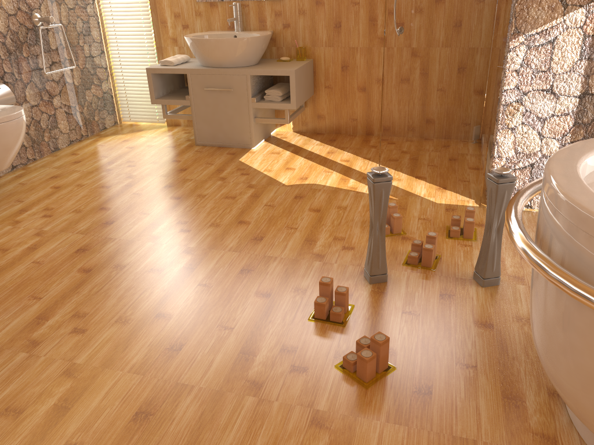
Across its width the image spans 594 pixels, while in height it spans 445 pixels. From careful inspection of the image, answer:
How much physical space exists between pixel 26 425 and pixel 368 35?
322 cm

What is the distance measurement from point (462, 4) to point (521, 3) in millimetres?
992

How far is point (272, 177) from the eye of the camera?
324cm

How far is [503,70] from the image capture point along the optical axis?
7.95 feet

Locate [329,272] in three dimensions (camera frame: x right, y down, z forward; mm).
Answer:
(137, 211, 2189)

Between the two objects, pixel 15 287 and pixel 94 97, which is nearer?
pixel 15 287

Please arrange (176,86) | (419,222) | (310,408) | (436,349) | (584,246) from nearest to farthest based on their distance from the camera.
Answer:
(584,246)
(310,408)
(436,349)
(419,222)
(176,86)

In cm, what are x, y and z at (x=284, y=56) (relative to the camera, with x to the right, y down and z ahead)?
(-10, -127, 394)

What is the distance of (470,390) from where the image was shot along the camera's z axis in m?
1.55

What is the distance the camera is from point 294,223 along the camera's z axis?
2.62 meters

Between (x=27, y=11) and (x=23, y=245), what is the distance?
1.88 metres

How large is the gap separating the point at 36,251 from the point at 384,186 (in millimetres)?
1672

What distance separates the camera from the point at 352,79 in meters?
3.87

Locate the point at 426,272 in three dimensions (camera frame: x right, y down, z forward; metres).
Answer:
(0.54, 0.21, 2.16)

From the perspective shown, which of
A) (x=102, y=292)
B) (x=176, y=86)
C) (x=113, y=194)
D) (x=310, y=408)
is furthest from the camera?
(x=176, y=86)

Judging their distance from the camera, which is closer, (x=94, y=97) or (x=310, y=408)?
(x=310, y=408)

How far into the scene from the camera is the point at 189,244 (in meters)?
2.45

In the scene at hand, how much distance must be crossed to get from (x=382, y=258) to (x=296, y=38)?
2.38m

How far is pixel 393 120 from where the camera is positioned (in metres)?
3.21

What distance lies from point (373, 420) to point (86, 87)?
12.0 feet

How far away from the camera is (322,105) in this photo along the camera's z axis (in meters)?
4.02

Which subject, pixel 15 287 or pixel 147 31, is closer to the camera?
pixel 15 287

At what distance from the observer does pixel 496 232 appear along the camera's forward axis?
77.5 inches
